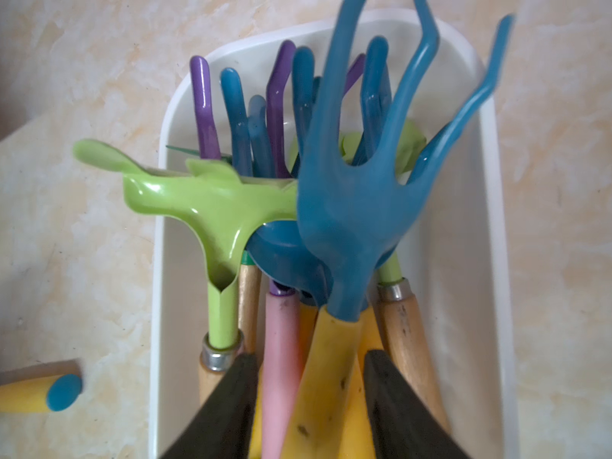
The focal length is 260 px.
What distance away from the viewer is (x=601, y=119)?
0.151 metres

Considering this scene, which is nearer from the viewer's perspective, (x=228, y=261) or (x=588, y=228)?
(x=228, y=261)

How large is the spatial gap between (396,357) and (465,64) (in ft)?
0.463

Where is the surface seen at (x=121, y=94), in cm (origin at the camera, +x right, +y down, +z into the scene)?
(-18.0, -12.3, 24.9)

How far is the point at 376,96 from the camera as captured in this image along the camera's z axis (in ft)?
0.393

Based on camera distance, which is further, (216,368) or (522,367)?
(522,367)

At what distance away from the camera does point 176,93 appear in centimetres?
14.9

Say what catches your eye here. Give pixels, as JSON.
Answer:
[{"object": "blue rake", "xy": [351, 206]}]

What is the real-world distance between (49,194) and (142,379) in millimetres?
199

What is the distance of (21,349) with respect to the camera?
0.835 feet

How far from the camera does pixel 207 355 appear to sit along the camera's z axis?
115mm

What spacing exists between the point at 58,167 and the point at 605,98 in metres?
0.445

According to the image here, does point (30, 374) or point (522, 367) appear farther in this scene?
point (30, 374)

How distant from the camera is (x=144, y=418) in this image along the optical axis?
21.5cm

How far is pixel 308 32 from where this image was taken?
13.1 cm

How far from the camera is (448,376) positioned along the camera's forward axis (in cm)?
15.0

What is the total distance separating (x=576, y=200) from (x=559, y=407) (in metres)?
0.112

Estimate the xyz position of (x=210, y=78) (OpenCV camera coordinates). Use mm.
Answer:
(-51, -76, 137)
